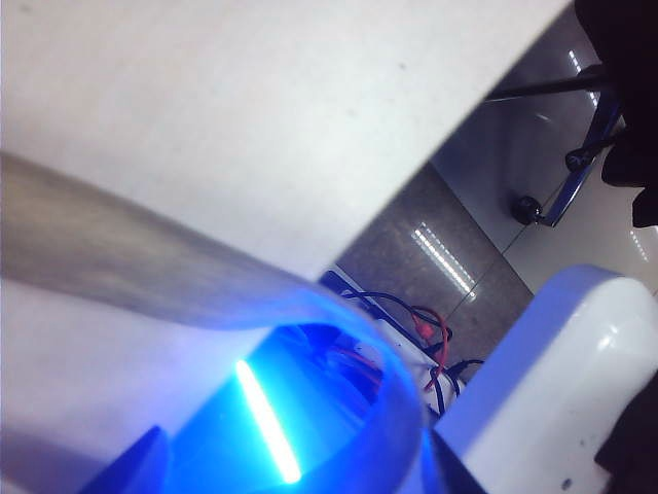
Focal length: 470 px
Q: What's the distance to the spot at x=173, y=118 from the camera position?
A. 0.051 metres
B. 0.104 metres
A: B.
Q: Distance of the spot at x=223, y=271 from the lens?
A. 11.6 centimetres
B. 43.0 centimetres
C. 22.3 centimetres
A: A.
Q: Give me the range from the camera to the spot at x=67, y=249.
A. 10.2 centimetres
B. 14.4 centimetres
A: A.
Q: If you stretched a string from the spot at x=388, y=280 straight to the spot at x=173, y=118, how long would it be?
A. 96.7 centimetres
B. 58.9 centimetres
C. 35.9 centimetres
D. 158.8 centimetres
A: A.
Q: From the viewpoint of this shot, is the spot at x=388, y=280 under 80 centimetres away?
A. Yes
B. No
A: B.
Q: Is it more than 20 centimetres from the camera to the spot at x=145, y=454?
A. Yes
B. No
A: B.
